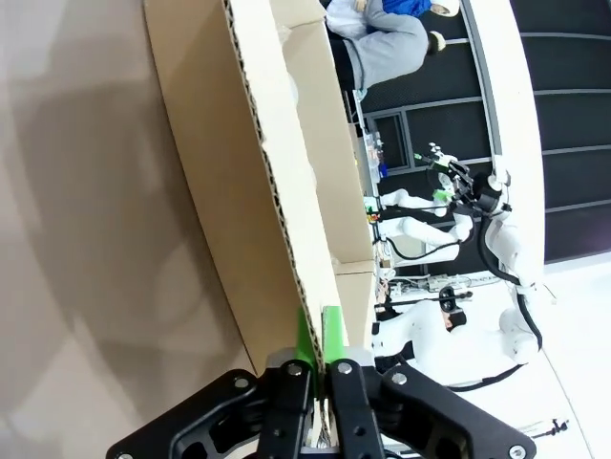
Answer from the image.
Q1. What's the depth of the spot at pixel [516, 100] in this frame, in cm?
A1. Its depth is about 386.2 centimetres.

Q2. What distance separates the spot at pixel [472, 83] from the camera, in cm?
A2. Somewhere near 408.4 centimetres.

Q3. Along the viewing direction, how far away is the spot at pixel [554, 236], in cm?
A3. The depth is 439.6 centimetres.

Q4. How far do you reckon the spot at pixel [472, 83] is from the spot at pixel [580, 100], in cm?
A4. It comes to 178.7 centimetres.

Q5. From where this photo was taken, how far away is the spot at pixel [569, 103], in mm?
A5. Roughly 3683 millimetres.

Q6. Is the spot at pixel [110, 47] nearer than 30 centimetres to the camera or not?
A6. Yep.

